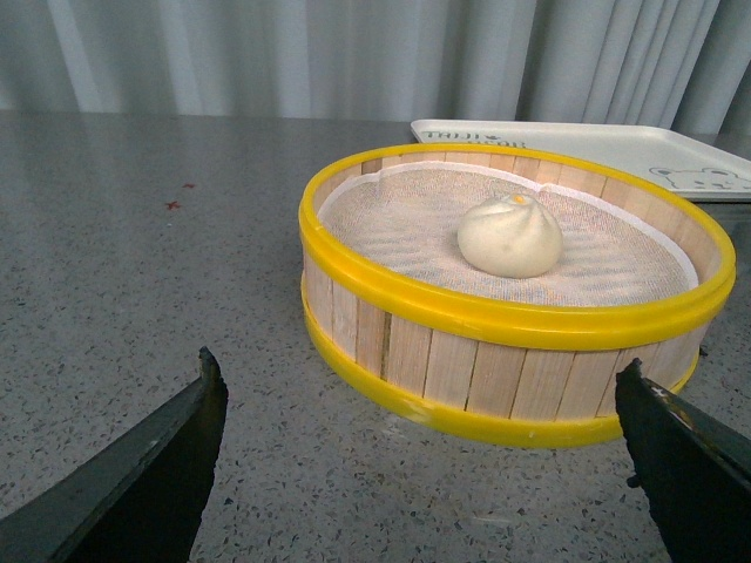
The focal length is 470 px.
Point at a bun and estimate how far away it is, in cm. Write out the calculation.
Location: (511, 235)
Endpoints: (457, 236), (562, 236)
Size in the image = 562 - 457 = 105 px
Actual size ≈ 5.8 cm
Depth = focal length * actual size / size in the image = 470 * 5.8 / 105 = 26.0 cm
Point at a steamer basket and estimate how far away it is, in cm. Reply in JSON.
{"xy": [387, 340], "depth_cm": 19.2}
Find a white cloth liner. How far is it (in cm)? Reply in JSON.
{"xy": [399, 229], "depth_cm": 30.5}
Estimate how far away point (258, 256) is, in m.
0.327
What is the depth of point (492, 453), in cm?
19.3
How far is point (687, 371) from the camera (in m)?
0.211
